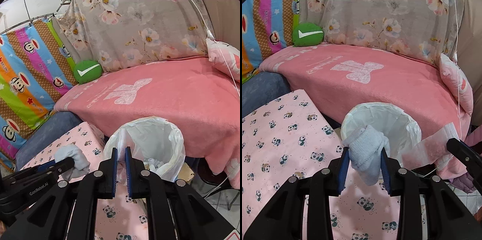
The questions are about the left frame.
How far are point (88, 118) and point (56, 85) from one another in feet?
2.336

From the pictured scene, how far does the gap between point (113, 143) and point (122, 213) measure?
0.243 m

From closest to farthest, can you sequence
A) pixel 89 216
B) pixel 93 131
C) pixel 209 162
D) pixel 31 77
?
pixel 89 216 < pixel 209 162 < pixel 93 131 < pixel 31 77

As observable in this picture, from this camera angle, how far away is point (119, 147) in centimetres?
12.1

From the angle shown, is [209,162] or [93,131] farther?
[93,131]

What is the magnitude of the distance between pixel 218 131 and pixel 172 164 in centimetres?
19.3

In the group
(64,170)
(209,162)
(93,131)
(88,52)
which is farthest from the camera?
(88,52)

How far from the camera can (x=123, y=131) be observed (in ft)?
0.432

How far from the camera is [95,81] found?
108.8 cm

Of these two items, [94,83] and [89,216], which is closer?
[89,216]

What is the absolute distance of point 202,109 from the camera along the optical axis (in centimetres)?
30.2

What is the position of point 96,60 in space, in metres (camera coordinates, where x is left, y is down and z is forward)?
(0.281, -0.725, 1.226)

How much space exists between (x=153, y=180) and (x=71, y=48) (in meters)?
1.506

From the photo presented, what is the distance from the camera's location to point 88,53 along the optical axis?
1168mm

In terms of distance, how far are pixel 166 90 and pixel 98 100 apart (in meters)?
0.390

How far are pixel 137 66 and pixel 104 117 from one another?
638 mm

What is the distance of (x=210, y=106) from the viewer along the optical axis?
11.56 inches

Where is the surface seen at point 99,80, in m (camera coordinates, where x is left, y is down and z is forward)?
(0.208, -0.397, 1.088)

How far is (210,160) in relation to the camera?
1.047ft

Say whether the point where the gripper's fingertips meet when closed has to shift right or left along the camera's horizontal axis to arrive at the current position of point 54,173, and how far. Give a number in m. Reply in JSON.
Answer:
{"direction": "left", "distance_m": 0.077}

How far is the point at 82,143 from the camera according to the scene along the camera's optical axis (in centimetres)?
47.4

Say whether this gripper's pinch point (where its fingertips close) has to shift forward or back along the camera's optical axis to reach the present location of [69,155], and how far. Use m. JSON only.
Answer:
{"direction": "forward", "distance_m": 0.036}

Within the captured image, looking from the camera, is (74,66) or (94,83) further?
(74,66)

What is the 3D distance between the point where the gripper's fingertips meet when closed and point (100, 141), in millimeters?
429

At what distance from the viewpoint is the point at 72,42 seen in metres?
1.041

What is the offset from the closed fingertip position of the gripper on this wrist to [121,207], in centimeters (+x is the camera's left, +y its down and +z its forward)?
(0.0, 16.3, 8.4)

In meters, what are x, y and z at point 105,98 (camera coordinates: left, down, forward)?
(0.081, -0.127, 0.647)
